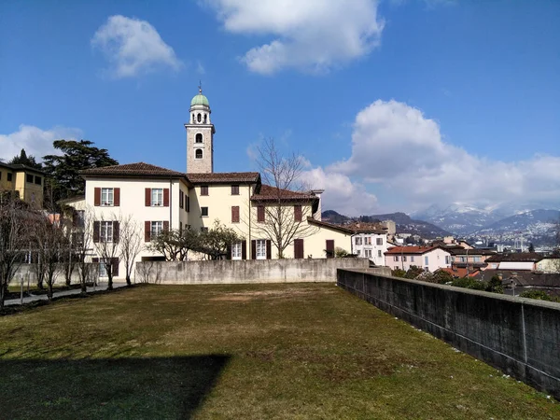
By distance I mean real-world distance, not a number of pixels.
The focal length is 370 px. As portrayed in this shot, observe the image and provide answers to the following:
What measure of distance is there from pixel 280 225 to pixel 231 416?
88.9ft

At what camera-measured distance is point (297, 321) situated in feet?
30.8

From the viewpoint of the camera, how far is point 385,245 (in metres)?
76.1

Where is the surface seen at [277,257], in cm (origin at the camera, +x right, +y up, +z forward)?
(-21, -417, 3269)

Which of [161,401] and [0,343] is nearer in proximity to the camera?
[161,401]

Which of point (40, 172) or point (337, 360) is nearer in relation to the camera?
point (337, 360)

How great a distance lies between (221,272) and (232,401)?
19.4 m

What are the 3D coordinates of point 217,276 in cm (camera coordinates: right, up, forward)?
(-397, -420, 2327)

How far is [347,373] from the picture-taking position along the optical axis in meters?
5.12

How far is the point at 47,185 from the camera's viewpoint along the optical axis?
128 feet

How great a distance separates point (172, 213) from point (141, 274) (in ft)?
23.1

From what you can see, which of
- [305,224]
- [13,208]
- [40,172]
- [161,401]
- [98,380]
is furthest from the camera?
[40,172]

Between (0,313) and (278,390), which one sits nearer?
(278,390)

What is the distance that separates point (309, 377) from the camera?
4973 mm

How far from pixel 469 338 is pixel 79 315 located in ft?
35.1

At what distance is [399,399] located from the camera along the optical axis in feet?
13.6

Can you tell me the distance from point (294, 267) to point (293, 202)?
1072 centimetres

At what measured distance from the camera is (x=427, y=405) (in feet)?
13.1

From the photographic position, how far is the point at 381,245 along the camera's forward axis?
75438 millimetres

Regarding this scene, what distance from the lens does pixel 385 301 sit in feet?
36.3

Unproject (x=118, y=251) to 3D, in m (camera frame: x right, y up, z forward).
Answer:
(-12.56, -3.22, 28.66)

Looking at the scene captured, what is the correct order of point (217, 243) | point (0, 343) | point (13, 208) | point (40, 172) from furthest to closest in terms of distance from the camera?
point (40, 172) > point (217, 243) > point (13, 208) > point (0, 343)

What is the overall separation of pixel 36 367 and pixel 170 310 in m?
6.39
